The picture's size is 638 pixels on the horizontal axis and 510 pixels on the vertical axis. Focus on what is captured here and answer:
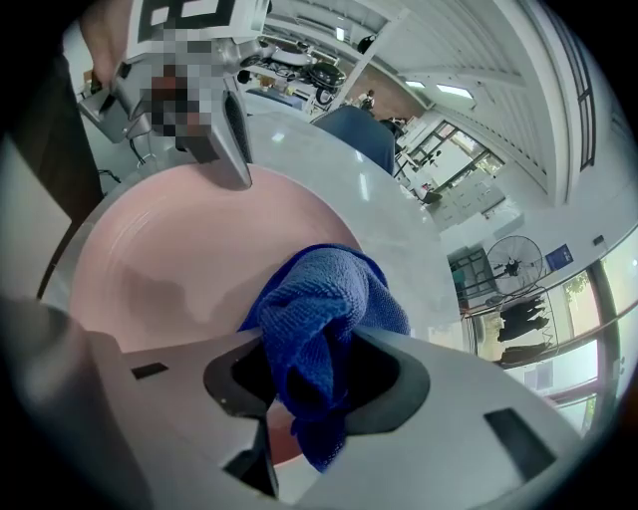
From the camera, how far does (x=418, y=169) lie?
4123mm

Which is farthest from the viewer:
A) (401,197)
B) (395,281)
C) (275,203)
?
(401,197)

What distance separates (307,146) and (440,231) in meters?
3.310

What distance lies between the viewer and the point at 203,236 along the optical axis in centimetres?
11.7

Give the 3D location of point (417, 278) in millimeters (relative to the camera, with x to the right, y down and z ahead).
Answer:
(186, 51, 251)

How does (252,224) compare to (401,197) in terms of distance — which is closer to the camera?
(252,224)

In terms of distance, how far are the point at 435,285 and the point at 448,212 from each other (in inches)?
129.48

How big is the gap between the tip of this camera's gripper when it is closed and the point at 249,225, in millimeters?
107

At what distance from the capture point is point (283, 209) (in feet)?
0.530

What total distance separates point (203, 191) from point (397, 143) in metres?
1.640

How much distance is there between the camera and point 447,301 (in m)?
0.279

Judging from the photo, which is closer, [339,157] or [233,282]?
[233,282]

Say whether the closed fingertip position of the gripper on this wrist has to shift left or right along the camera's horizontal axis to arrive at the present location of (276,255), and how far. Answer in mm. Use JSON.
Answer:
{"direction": "left", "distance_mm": 34}

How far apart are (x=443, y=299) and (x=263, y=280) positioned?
0.368 m

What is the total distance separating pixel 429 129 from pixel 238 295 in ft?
22.559

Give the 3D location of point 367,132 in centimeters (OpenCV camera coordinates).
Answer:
(21.5, -52.1, 54.2)

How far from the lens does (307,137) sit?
302 millimetres

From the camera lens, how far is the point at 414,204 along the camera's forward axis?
42.5 cm

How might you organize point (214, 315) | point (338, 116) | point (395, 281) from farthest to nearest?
point (338, 116) > point (395, 281) > point (214, 315)

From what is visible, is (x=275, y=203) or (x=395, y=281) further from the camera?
(x=395, y=281)

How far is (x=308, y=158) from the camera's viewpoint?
0.847 feet

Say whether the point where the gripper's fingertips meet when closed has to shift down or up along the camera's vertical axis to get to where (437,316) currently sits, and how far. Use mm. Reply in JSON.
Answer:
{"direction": "down", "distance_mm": 75}

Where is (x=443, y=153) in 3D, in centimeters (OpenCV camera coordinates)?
(381.5, -298.8, 331.2)

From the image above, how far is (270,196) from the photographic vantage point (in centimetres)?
15.3

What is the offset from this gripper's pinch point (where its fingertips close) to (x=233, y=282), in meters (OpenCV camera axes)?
(-0.065, -0.027, 0.010)

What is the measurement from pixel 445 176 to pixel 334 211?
5.120 m

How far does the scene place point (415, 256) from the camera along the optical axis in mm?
280
